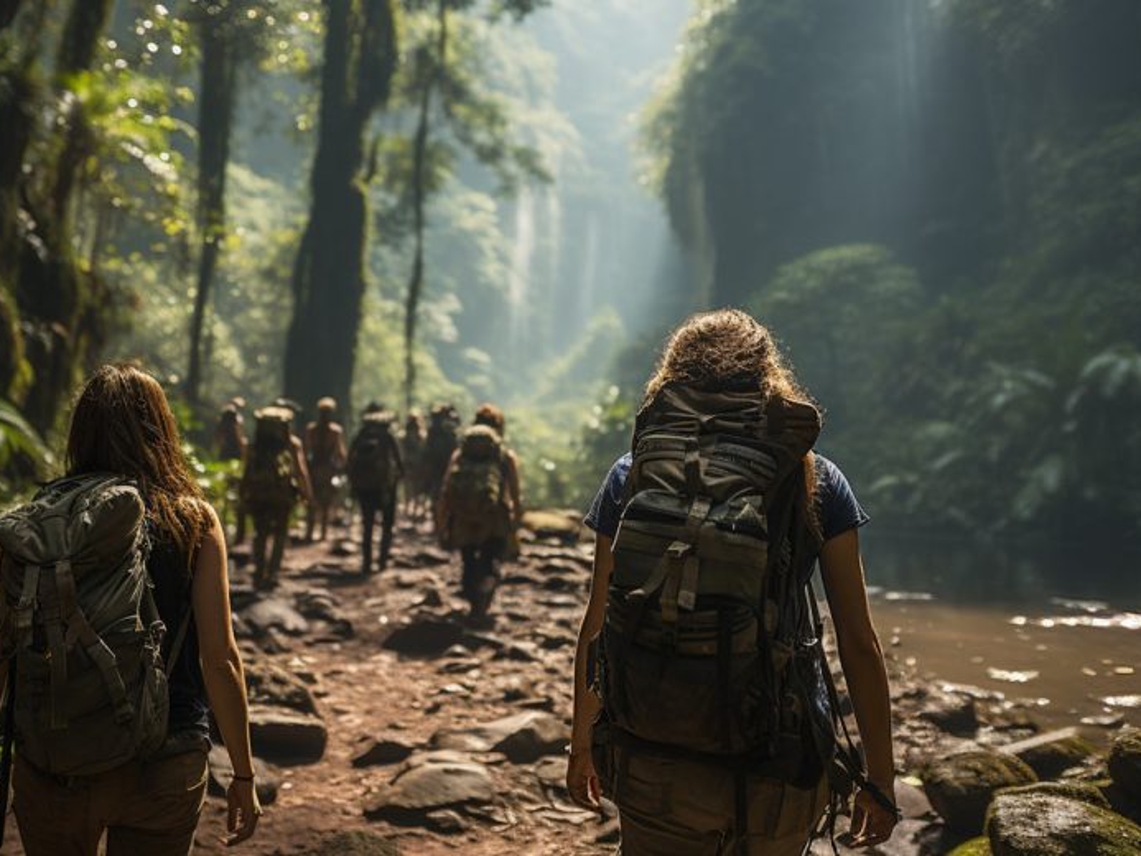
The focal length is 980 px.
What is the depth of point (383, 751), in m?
6.16
